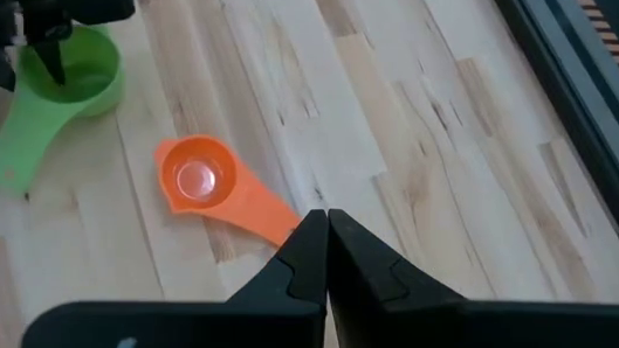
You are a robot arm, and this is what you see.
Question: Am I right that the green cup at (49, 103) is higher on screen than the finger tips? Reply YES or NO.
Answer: YES.

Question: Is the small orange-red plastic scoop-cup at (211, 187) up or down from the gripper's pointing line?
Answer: You'd move down.

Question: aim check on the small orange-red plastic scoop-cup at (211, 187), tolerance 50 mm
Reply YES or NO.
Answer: NO.

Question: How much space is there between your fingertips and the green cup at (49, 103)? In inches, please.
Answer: Roughly 10.2 in.

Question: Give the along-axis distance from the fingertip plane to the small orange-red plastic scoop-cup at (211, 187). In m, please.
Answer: Close to 0.188 m.

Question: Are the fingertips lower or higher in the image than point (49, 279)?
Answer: In the image, the fingertips appear higher than point (49, 279).

